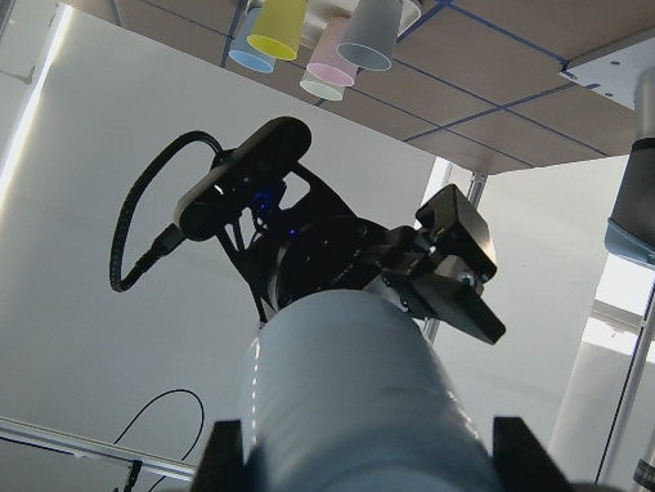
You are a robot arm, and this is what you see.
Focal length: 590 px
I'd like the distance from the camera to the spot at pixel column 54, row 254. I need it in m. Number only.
2.20
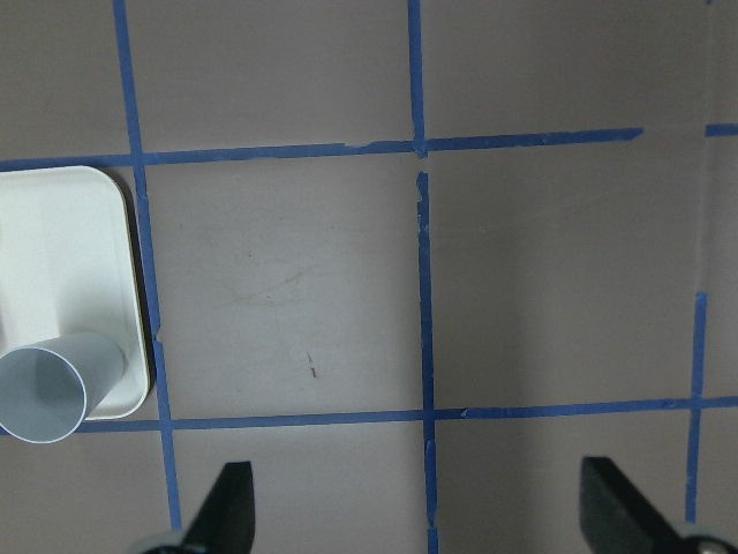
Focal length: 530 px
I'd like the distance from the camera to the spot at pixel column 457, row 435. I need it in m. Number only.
0.49
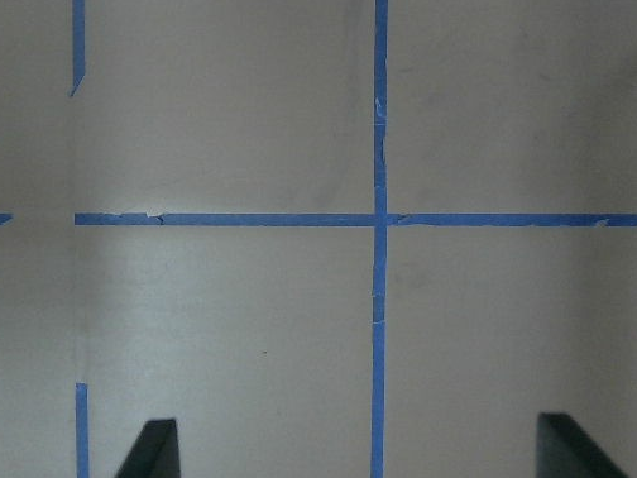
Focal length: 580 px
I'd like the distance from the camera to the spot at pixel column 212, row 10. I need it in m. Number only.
0.46
